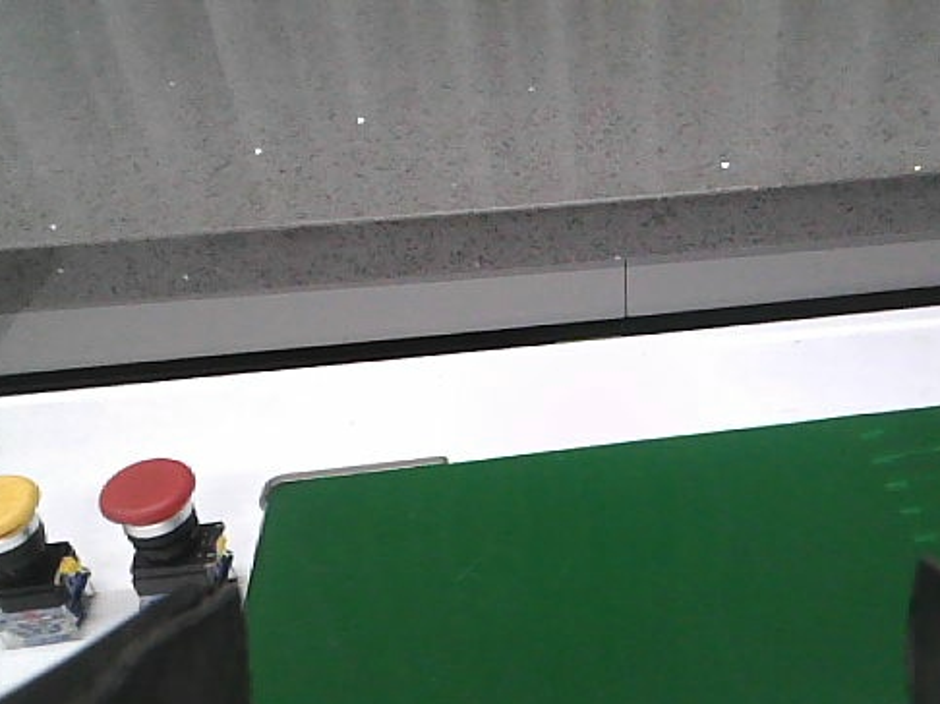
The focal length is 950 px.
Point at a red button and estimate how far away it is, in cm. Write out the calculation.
Position in the image: (146, 494)
Edges: (101, 492), (192, 492)
Size in the image = 192 - 101 = 91 px
True size ≈ 3.8 cm
Depth = focal length * true size / size in the image = 950 * 3.8 / 91 = 39.7 cm
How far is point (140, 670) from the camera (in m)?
0.079
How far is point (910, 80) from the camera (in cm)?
66.4
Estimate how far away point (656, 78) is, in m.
0.693
